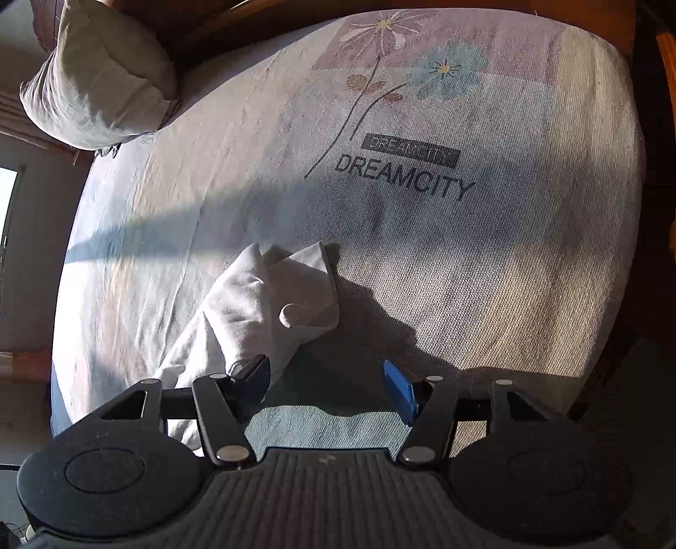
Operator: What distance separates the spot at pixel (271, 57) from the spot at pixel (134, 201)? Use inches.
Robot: 14.3 inches
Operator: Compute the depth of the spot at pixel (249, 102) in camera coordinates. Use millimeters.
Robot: 314 millimeters
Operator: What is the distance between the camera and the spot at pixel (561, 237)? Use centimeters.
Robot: 13.4 centimeters
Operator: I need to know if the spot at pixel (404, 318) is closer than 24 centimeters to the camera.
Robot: Yes
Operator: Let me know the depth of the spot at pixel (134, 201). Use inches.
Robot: 19.4 inches
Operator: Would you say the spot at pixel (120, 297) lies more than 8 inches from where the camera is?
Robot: Yes
